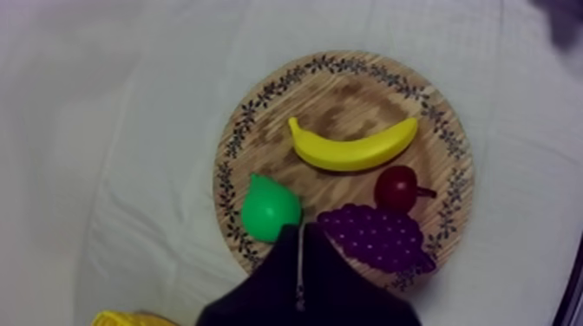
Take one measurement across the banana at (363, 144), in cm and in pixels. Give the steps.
Actual span ≈ 13.1 cm
Opposite edges: (294, 144), (408, 145)
Apparent span = √((408 − 294)² + (145 − 144)²) = 114 px
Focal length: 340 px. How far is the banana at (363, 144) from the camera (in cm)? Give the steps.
Depth = focal length × actual span / apparent span = 340 × 13.1 / 114 = 39.1 cm
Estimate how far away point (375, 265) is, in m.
0.33
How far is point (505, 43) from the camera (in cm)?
35.4
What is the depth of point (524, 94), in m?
0.34
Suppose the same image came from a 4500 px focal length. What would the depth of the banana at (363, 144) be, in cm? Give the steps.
Depth = focal length × actual span / apparent span = 4500 × 13.1 / 114 = 517.1 cm
